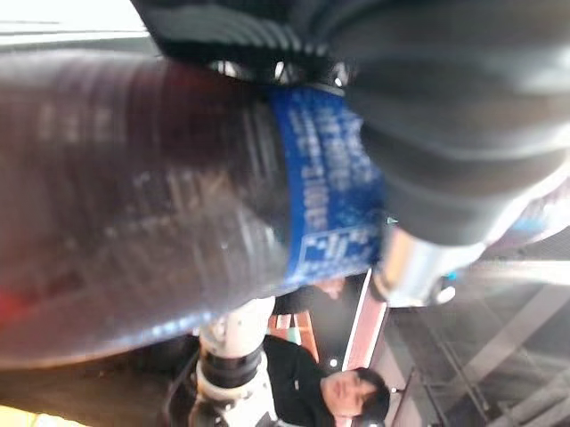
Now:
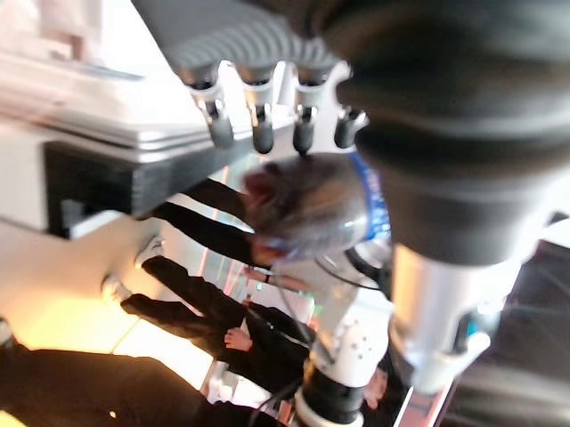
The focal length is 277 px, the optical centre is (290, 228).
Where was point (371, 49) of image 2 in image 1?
on the gripper
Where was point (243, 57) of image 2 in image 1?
moved
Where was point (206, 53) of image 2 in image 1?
moved
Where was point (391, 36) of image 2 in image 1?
on the gripper
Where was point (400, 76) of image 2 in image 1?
on the gripper
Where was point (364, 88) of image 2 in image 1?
on the gripper
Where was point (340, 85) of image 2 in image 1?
on the gripper
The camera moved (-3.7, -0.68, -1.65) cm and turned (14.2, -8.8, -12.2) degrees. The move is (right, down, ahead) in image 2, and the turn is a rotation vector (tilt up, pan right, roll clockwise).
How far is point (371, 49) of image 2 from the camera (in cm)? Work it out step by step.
Same point in image 1: it moves with the camera, so can't triangulate
Depth by eye ≈ 5.1 cm
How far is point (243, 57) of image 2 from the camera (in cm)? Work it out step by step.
Same point in image 1: it moved, so can't triangulate
Depth by eye ≈ 8.1 cm
